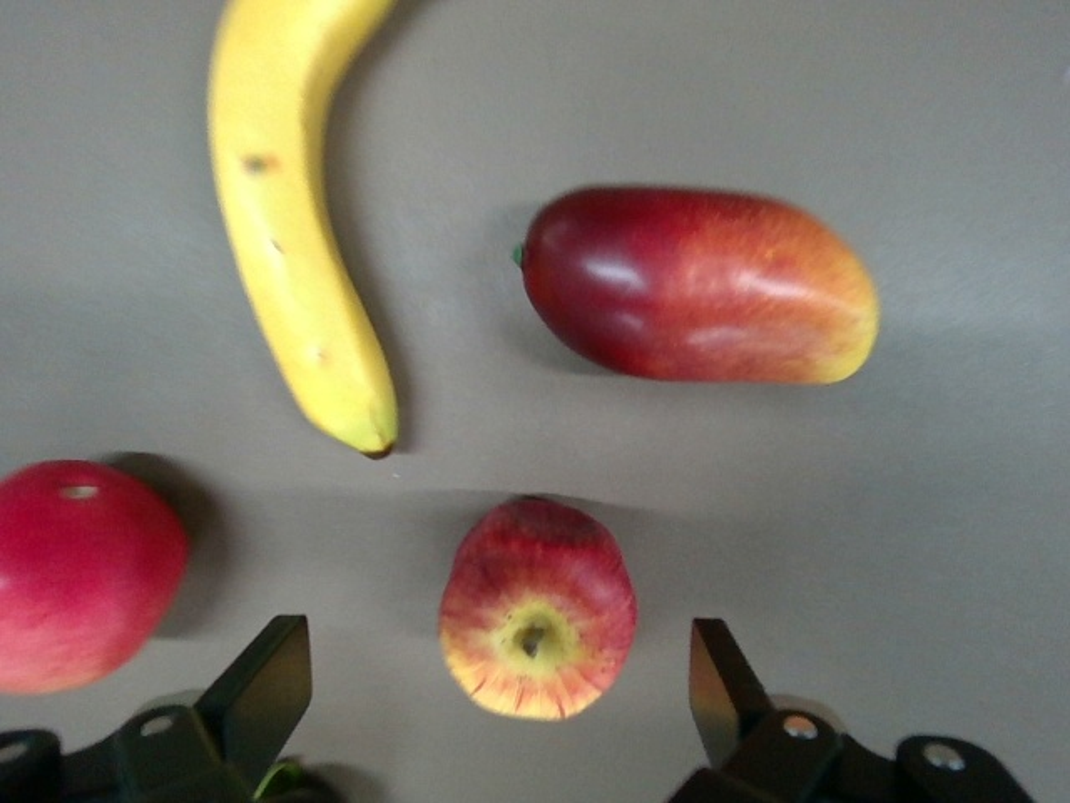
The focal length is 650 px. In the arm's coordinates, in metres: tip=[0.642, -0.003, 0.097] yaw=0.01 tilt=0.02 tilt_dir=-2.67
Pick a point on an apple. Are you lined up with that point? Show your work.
Apple: at (537, 606)
Where the gripper would land: (510, 593)
Offset right in the image ≈ 0.008 m
Offset up in the image ≈ -0.005 m
Image right, in the arm's axes = (cos(yaw), sin(yaw)) = (cos(0.01), sin(0.01)) = (1.000, 0.010)
Image up, in the arm's axes = (-sin(yaw), cos(yaw)) = (-0.010, 1.000)
Move = offset right × image right + offset up × image up = 0.008 × (1.000, 0.010) + (-0.005) × (-0.010, 1.000) = (0.008, -0.005) m
Target = tip + move = (0.642, -0.003) + (0.008, -0.005) = (0.650, -0.008) m
Length of the move = √(0.008² + (-0.005)²) = 0.009 m
Lined up (within 0.02 m)? 0.009 < 0.02, so yes
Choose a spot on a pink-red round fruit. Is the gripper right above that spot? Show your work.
Pink-red round fruit: at (76, 577)
Where the gripper would land: (510, 593)
Offset right in the image ≈ -0.142 m
Offset up in the image ≈ 0.005 m
Image right, in the arm's axes = (cos(yaw), sin(yaw)) = (cos(0.01), sin(0.01)) = (1.000, 0.010)
Image up, in the arm's axes = (-sin(yaw), cos(yaw)) = (-0.010, 1.000)
Move = offset right × image right + offset up × image up = -0.142 × (1.000, 0.010) + 0.005 × (-0.010, 1.000) = (-0.142, 0.004) m
Target = tip + move = (0.642, -0.003) + (-0.142, 0.004) = (0.500, 0.001) m
Length of the move = √((-0.142)² + 0.004²) = 0.142 m
Lined up (within 0.02 m)? 0.142 ≥ 0.02, so no
